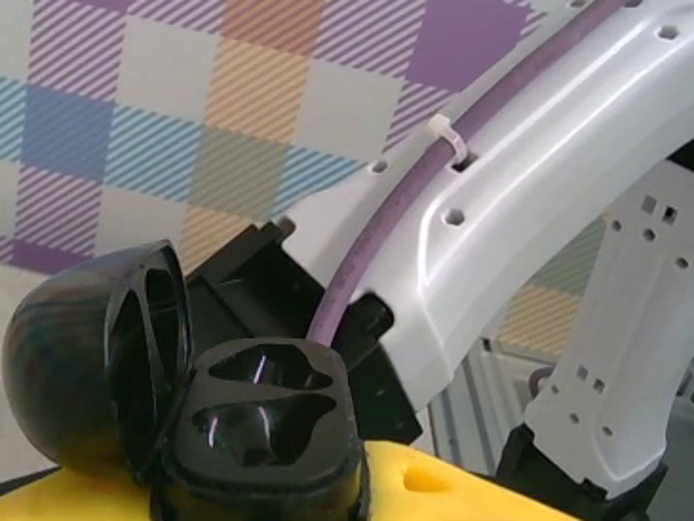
Prompt: What's the range from the camera to the lid at <96, 358>? Round it.
Response: 7 cm

Prompt: Estimate the real-world distance between the black charging case at <242, 415> and the lid at <96, 358>. Round it.
Response: 2 cm

Prompt: nearer the camera? the spot at pixel <487, 447> or the spot at pixel <82, 400>
Response: The spot at pixel <82, 400>

Prompt: Estimate depth: the black charging case at <242, 415>. Round it.
Response: 8 cm

Prompt: Quick one: depth of the spot at pixel <470, 35>? Round it.
Response: 68 cm

